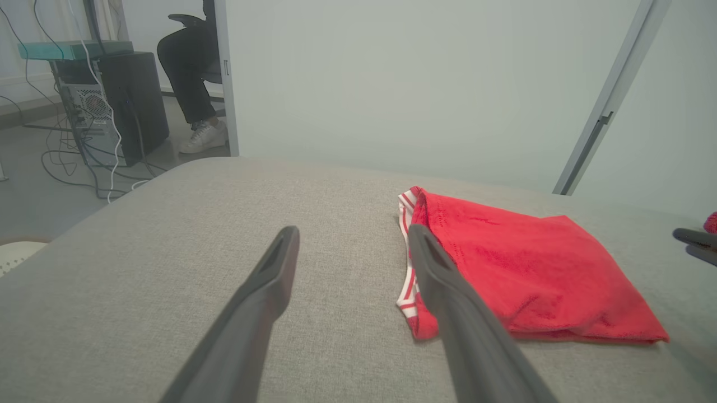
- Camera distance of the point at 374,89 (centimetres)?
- 71.9 cm
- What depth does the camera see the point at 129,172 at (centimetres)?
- 128.3 cm
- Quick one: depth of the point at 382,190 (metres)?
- 0.426 m
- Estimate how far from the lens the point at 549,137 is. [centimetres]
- 74.3 cm
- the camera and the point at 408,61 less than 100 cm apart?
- yes
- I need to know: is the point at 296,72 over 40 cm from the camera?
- yes
